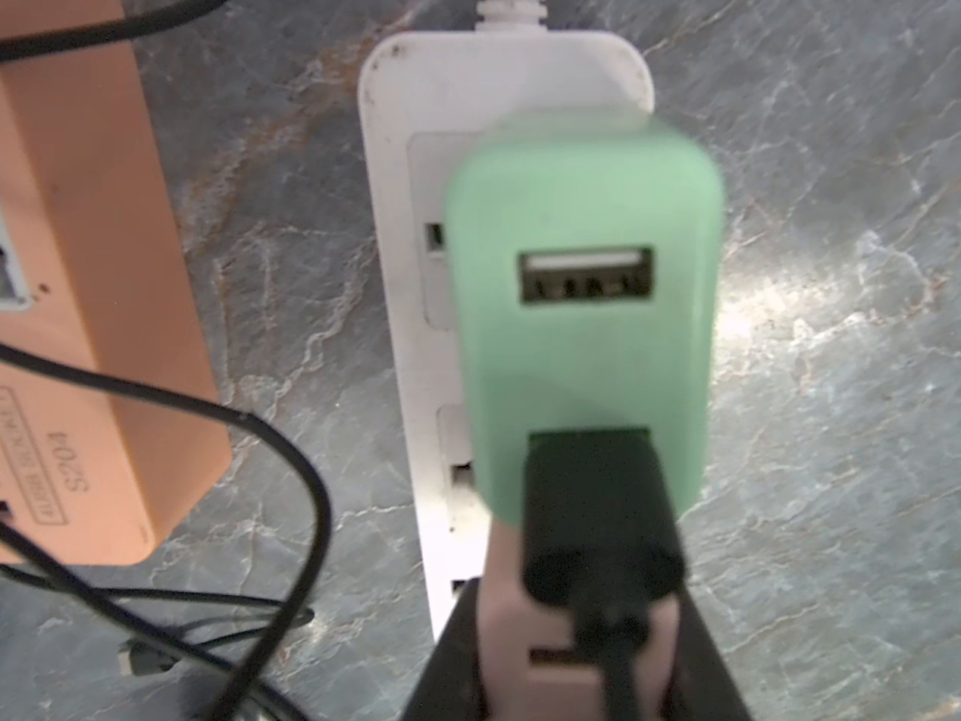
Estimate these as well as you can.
1. If the hand keeps moving straight where it points, how far until the fingertips are level with the white strip at pixel x=407, y=126?
0.026 m
2. In the left-right direction, how far is the white strip at pixel x=407, y=126 from the fingers?
0.025 m to the left
3. wrist camera: gripper needs up or down to point at the white strip at pixel x=407, y=126?
Up
